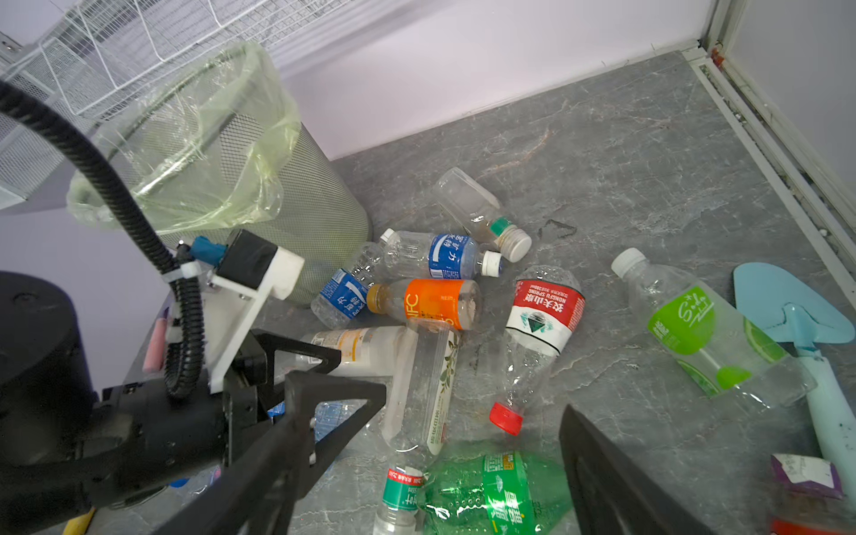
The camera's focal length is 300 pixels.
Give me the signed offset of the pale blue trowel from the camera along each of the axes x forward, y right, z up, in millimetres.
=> 273, 314, -38
